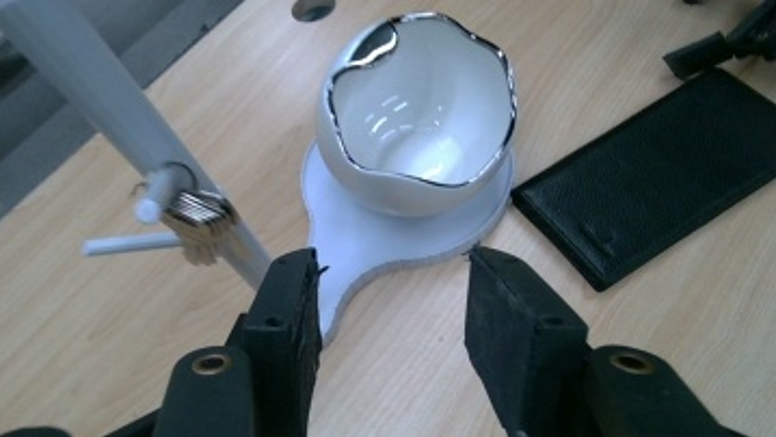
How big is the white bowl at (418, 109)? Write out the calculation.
True size ≈ 13.8 cm
Edge pixels: (363, 203), (468, 32)
Size in pixels = √((468 - 363)² + (203 - 32)²) = 201 px
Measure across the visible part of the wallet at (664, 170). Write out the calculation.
True size ≈ 18.8 cm
Edge pixels: (553, 243), (768, 102)
Size in pixels = √((768 - 553)² + (243 - 102)²) = 257 px
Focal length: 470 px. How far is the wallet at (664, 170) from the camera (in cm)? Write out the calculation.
Distance from the camera = focal length · true size / size in pixels = 470 · 18.8 / 257 = 34.4 cm
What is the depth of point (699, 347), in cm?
28.7
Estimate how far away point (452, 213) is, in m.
0.35
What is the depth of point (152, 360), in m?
0.35
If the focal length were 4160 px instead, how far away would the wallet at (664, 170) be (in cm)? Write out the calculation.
Distance from the camera = focal length · true size / size in pixels = 4160 · 18.8 / 257 = 304.3 cm
